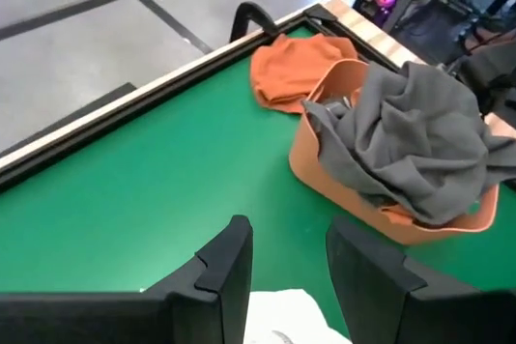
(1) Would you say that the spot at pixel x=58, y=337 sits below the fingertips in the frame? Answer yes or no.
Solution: yes
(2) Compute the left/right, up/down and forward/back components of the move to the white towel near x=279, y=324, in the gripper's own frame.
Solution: right: 8 millimetres, then down: 162 millimetres, then forward: 120 millimetres
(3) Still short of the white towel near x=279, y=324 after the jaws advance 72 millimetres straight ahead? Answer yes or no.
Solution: yes
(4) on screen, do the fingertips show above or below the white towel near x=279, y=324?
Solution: above
